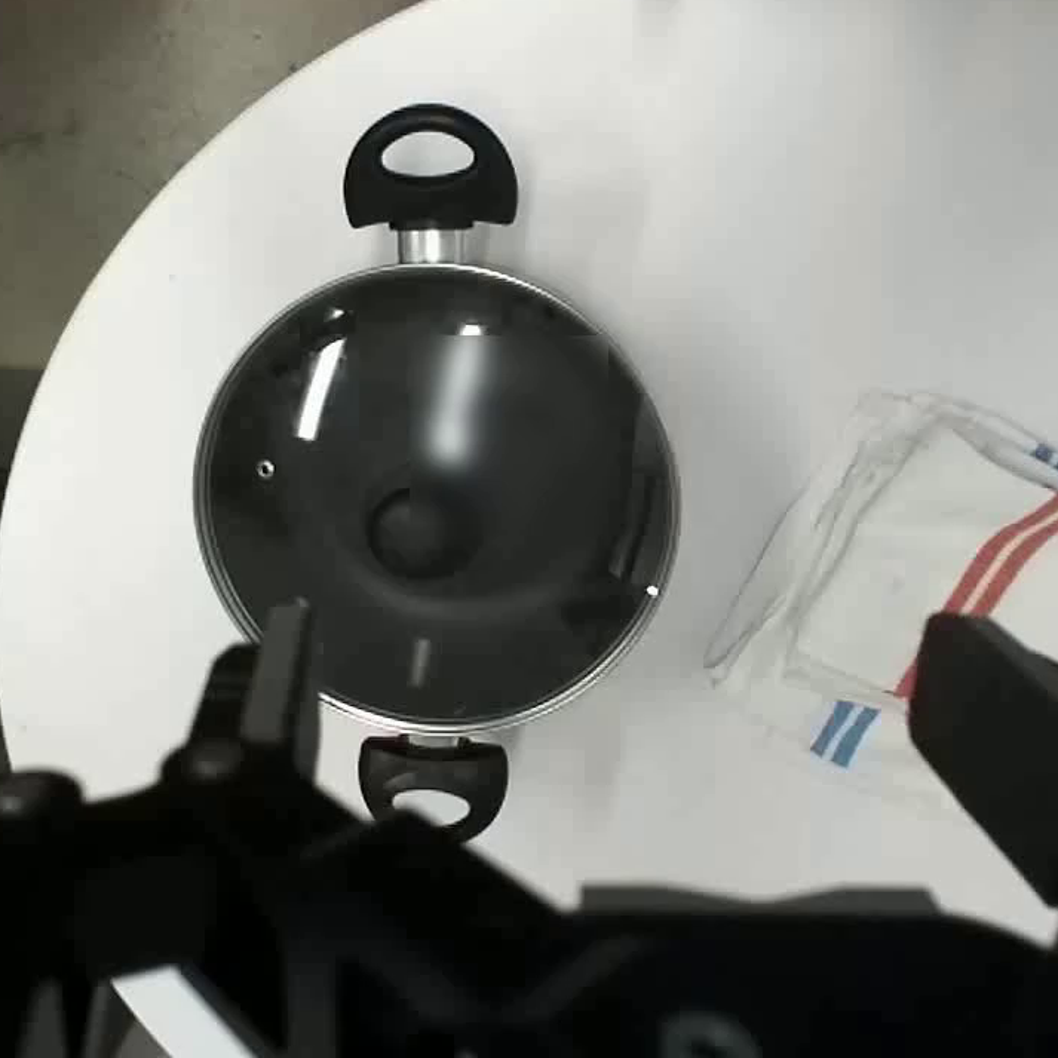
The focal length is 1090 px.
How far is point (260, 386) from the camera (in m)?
0.599
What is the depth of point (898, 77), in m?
0.554
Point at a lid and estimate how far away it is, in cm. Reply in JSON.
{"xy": [437, 484], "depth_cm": 49.7}
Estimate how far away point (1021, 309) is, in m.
0.572
